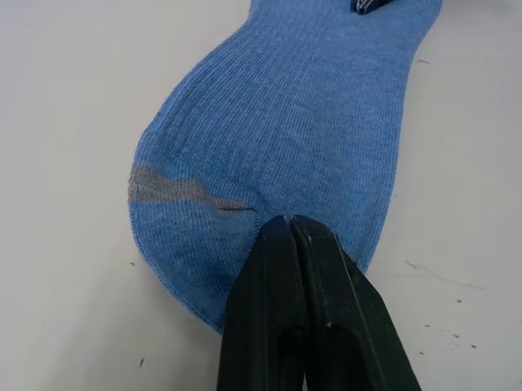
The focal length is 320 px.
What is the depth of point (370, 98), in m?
0.13
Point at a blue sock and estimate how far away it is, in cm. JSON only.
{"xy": [281, 125], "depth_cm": 11.4}
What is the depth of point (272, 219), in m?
0.09
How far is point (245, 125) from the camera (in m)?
0.11
